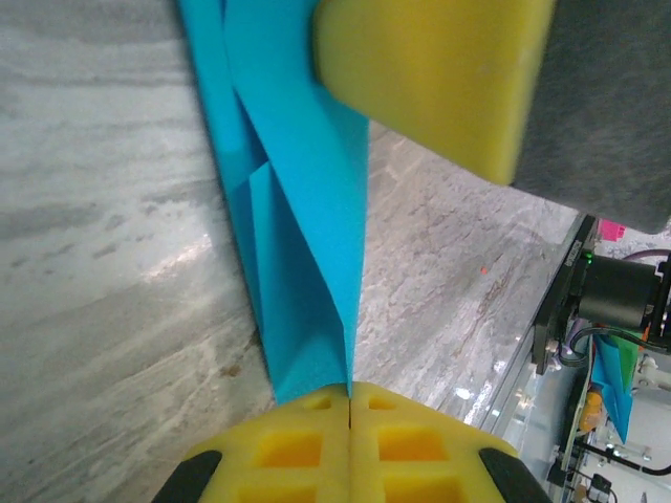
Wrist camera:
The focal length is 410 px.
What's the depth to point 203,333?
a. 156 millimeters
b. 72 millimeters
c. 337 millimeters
b.

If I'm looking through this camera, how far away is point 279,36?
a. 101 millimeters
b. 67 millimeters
b.

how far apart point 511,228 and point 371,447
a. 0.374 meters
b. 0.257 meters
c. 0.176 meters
c.

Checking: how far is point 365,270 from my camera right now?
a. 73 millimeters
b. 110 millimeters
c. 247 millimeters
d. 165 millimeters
b.

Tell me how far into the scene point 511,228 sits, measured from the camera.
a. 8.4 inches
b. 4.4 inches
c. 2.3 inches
a.

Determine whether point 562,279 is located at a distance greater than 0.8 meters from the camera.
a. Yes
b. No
b.

